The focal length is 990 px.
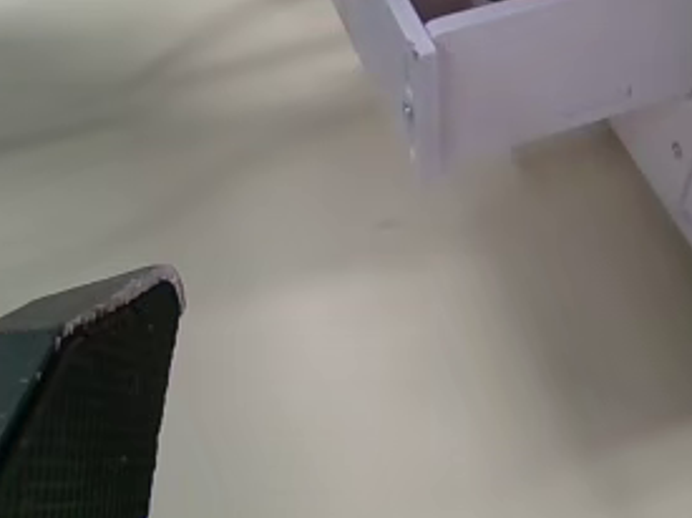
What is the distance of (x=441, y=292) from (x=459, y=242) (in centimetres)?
2.0

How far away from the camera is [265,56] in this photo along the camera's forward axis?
383 millimetres

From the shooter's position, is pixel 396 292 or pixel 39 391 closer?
pixel 39 391

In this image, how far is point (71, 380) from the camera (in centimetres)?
7.6

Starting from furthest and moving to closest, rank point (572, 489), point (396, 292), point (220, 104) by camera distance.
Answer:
1. point (220, 104)
2. point (396, 292)
3. point (572, 489)

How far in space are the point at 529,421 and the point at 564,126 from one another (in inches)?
3.53

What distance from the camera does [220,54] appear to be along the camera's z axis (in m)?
0.386

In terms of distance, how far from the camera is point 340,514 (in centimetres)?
28.1

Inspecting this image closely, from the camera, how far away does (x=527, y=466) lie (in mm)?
283

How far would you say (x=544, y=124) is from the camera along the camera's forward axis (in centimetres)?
25.3

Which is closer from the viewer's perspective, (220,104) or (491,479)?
(491,479)

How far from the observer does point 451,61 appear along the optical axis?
221mm

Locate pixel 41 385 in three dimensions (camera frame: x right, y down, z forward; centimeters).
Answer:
(-2.1, 0.9, 7.2)

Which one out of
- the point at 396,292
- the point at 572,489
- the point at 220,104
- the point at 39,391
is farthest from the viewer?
the point at 220,104

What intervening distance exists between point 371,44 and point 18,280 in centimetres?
15.2

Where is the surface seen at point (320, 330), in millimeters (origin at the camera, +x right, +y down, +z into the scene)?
(-7, 22, 314)

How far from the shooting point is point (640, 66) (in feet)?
0.813

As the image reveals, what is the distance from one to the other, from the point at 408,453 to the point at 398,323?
43 millimetres

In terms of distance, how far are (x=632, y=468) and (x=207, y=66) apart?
217mm

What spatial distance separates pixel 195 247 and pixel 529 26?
15.5 cm

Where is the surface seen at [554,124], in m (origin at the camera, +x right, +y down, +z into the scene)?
(0.055, -0.035, 0.255)

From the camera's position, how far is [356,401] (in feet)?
0.983
